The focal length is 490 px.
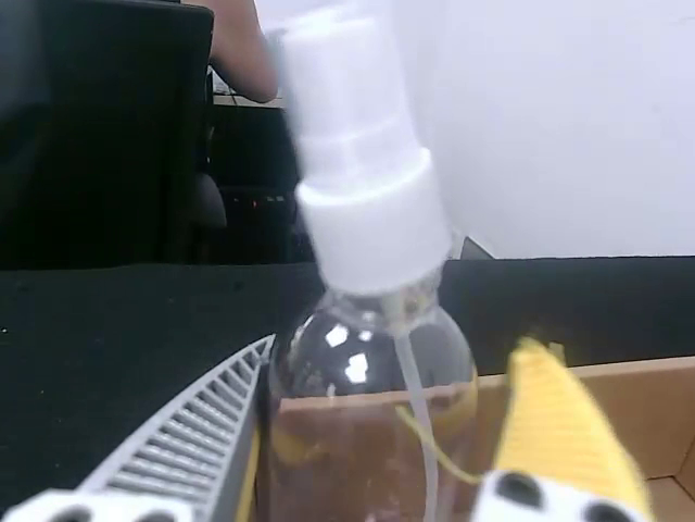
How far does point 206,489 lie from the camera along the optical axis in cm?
8.3

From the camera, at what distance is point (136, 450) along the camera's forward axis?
8.5 cm

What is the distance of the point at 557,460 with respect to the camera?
0.087 meters

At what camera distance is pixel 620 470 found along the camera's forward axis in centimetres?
8.4

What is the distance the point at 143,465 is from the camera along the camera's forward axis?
0.272 feet

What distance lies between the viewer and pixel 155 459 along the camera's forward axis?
8.5 centimetres

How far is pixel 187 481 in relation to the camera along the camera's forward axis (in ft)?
0.273
